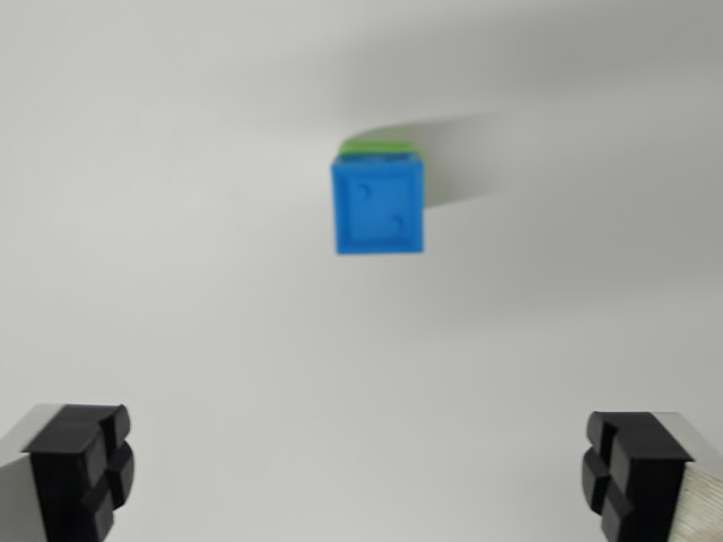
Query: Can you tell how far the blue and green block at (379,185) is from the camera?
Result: roughly 334 millimetres
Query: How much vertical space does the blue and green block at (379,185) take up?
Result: roughly 104 millimetres
